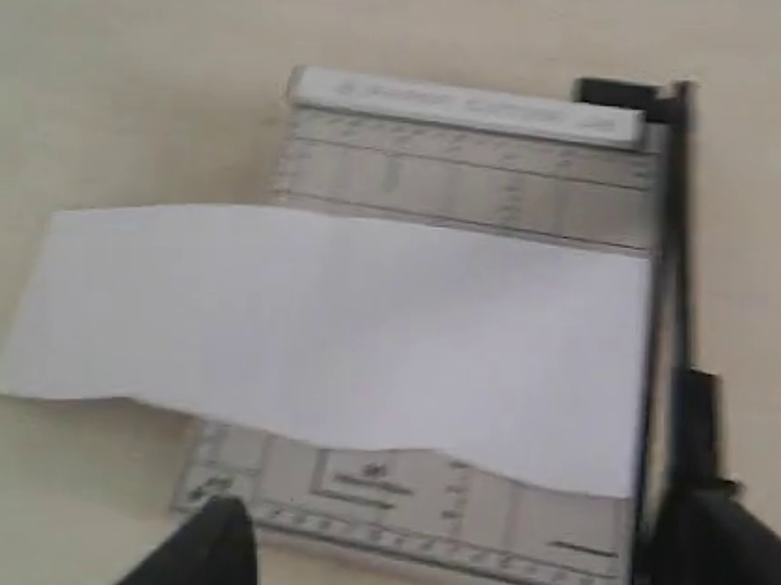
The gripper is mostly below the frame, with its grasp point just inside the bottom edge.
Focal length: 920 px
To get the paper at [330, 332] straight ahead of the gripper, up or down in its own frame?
It's down.

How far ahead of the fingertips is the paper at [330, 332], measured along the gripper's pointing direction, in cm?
It's 26.5 cm.

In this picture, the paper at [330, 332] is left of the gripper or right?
Left, I think.

